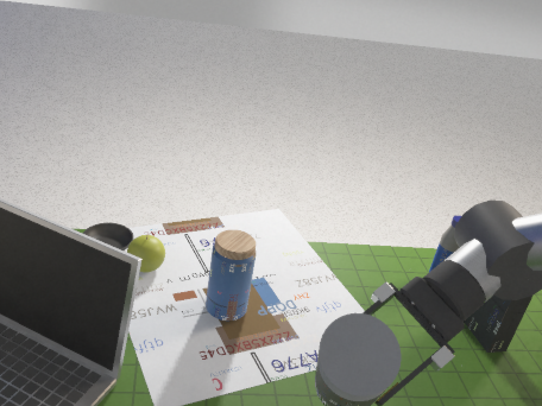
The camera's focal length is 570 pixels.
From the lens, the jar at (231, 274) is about 884 mm away.
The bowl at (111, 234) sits 1081 mm from the camera.
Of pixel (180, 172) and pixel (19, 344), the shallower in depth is pixel (19, 344).
